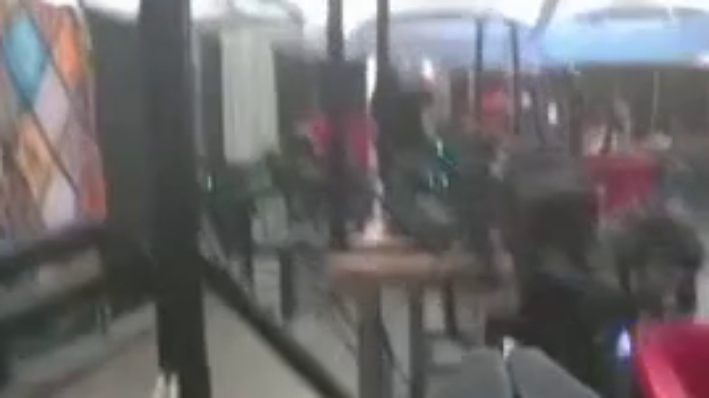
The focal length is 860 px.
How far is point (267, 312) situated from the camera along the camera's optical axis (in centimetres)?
78.3

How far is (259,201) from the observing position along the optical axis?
2.169 m

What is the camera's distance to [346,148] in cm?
223.6

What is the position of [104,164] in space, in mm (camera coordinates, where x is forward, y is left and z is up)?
(4237, 1197, 157)

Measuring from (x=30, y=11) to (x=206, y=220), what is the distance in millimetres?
3415

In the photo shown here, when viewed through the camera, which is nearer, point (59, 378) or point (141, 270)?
point (141, 270)

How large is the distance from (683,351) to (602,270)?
77 millimetres

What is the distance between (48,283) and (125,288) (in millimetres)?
89

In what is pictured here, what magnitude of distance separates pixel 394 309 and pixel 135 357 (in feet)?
7.599

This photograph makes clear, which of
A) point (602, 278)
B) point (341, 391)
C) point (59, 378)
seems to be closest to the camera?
point (602, 278)

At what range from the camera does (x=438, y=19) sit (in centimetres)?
516.0

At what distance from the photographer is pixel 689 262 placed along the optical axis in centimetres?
61.3

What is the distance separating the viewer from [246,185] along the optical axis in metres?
2.154

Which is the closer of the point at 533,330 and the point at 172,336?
the point at 533,330

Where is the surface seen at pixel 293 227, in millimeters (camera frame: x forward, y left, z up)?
(2200, 151, -77)

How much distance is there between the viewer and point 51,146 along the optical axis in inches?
154.80

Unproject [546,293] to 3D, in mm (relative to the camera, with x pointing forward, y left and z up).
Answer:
(588, -135, -67)

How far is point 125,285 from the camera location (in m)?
0.982

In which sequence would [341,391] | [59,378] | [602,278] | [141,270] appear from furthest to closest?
[59,378] → [141,270] → [341,391] → [602,278]

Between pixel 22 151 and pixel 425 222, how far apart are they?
219.1cm

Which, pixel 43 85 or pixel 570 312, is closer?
pixel 570 312

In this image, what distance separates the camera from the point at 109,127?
4.277 m

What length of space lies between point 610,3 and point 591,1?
0.387ft
